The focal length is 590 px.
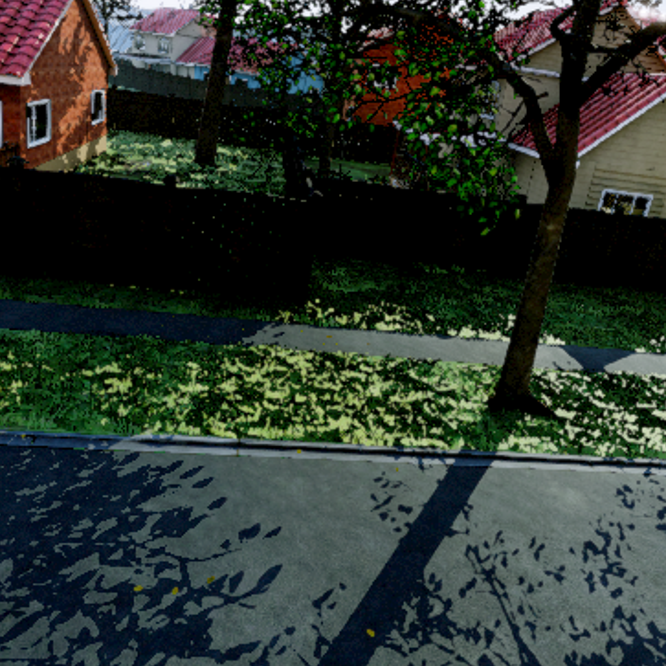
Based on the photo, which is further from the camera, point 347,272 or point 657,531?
point 347,272

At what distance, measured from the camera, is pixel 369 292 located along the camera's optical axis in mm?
14614

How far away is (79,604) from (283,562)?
2.12 m

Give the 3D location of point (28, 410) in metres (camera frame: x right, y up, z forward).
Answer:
(-4.49, -1.07, 9.02)

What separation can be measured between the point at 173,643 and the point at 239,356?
559 cm

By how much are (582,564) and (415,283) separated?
9.08 metres

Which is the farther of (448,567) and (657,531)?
(657,531)

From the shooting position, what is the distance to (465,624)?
6.77 metres

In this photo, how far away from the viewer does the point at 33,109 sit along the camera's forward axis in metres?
17.9

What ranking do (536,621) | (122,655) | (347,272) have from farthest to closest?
(347,272), (536,621), (122,655)

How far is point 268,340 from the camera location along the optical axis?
11.8 meters

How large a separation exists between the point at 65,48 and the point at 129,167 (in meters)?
5.55

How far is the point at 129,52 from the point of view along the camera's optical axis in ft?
245

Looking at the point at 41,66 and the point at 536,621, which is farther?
the point at 41,66

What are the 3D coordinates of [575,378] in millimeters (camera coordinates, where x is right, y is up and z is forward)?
(4982, -865, 12226)

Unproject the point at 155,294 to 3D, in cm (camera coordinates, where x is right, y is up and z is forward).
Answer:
(-391, 92, 1301)

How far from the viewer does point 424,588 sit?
281 inches

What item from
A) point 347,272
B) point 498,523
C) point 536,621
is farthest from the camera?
point 347,272

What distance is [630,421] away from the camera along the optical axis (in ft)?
36.2

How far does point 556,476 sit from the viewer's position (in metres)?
9.39

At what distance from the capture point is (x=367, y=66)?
23.3ft

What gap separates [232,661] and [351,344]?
6.91 metres

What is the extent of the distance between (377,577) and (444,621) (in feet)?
2.80
